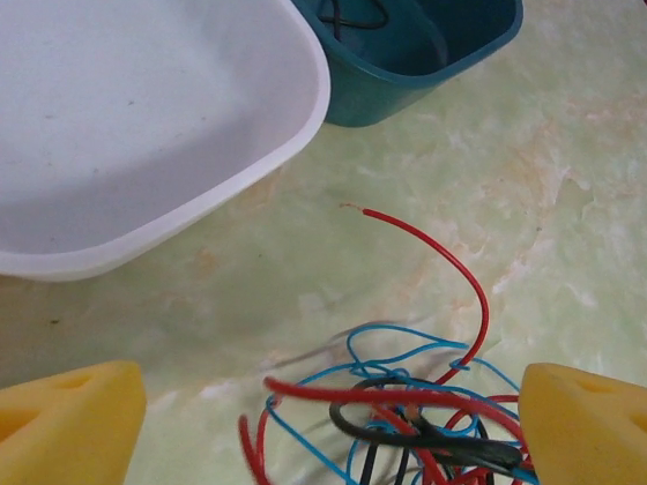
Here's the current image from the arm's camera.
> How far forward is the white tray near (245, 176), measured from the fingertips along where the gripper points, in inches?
Close to 3.2 in.
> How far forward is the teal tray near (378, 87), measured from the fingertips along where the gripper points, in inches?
Close to 5.9 in.
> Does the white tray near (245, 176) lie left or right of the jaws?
Left.
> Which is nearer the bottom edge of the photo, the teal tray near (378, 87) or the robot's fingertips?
The robot's fingertips are closer to the bottom edge than the teal tray near (378, 87).
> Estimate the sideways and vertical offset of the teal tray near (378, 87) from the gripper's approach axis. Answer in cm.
The sideways and vertical offset from the gripper's axis to the teal tray near (378, 87) is 2.1 cm right and 2.1 cm up.
